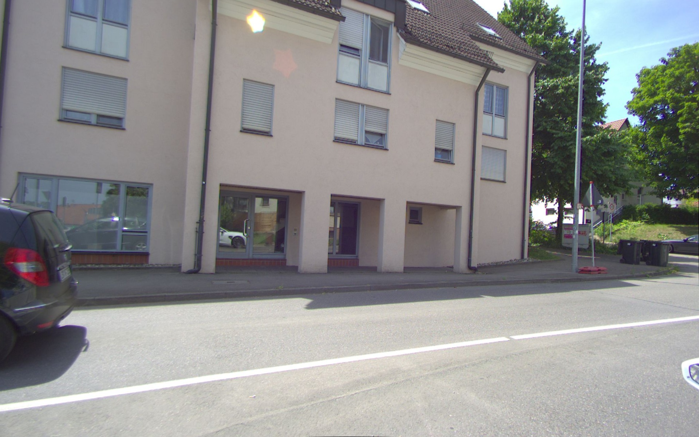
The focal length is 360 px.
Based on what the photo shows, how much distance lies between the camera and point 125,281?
709 centimetres

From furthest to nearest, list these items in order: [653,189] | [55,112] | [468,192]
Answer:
[653,189] > [468,192] > [55,112]

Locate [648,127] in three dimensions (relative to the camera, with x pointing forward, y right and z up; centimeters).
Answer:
(2938, 2427, 739)

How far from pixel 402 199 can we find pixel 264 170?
14.4 feet

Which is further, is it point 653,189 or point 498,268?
point 653,189

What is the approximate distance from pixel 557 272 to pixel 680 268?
815cm

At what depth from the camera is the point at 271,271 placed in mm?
9454

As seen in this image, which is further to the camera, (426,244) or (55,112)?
(426,244)

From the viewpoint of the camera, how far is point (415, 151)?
38.2 ft

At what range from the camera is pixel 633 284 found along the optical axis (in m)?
9.59

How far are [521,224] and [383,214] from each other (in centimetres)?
822

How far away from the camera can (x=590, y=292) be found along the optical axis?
320 inches

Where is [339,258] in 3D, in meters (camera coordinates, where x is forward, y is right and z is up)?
(12.42, -0.44, -1.22)

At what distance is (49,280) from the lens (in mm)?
3618

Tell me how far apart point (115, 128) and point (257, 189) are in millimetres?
4072

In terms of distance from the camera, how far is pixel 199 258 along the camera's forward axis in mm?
8881

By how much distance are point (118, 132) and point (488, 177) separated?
43.6 ft

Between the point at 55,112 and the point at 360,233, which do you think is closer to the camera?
the point at 55,112

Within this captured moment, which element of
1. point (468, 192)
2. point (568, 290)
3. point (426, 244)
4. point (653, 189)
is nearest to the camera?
point (568, 290)

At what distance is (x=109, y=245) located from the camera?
9787mm

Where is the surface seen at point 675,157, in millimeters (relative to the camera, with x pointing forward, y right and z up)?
(28815, 26008, 4917)

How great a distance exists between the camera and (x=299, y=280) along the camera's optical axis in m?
7.93

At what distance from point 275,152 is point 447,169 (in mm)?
5878
